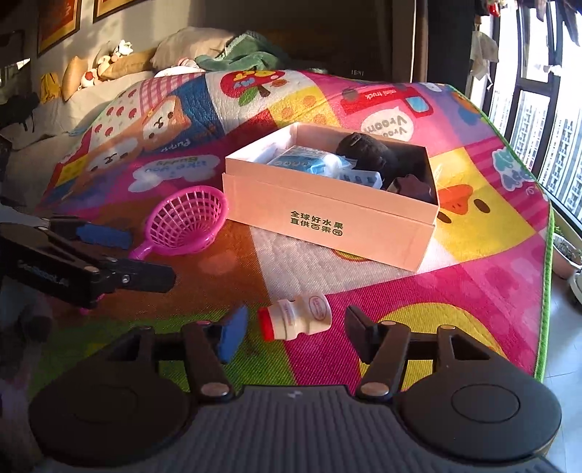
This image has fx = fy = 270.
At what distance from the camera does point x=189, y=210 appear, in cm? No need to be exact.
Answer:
24 cm
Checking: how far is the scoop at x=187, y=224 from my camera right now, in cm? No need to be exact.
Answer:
24 cm
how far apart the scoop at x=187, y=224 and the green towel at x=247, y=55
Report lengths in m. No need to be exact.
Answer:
0.94 m
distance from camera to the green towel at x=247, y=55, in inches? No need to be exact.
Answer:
33 in
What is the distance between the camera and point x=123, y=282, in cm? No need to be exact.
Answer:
13 cm
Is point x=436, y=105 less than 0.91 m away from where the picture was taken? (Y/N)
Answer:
Y
